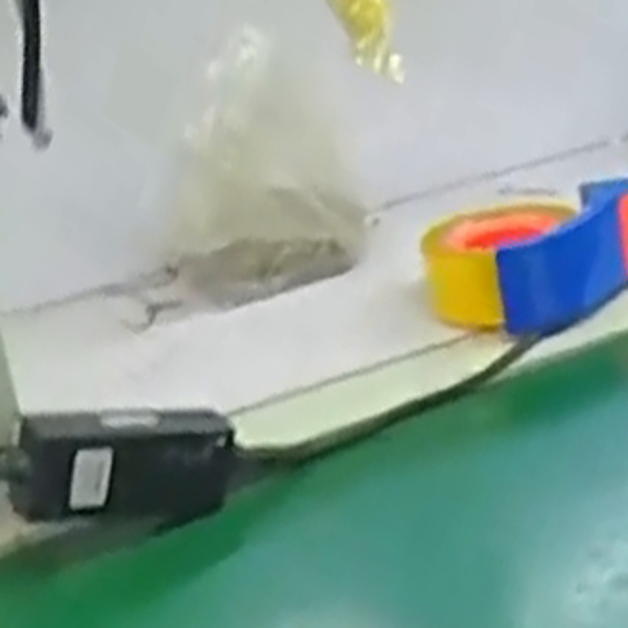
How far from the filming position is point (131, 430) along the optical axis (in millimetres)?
721

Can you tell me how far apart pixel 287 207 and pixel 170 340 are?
0.427ft

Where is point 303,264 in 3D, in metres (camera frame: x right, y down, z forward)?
(-0.007, -0.034, 0.993)

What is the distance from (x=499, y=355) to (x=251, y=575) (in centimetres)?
21.2

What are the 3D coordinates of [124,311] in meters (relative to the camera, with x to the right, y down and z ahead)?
(-0.135, -0.002, 0.994)

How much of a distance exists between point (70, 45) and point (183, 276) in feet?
0.650

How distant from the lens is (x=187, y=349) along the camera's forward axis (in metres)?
0.932

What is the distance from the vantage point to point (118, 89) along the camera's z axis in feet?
3.548

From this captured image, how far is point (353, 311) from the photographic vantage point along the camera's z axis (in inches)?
38.61

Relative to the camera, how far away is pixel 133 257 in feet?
3.918

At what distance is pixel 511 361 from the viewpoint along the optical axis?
865 mm

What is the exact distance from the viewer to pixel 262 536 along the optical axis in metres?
0.797

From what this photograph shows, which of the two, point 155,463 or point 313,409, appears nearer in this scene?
point 155,463

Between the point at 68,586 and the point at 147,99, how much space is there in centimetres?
48.6

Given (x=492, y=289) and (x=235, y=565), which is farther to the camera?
(x=492, y=289)

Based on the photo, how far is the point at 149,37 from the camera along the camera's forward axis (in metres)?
1.032

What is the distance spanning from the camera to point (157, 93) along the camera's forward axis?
1066 mm

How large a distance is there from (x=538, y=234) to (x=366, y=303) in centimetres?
13.1

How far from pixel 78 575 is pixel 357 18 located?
0.447m

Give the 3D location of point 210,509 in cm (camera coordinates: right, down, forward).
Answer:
(-5.6, 10.6, 75.0)
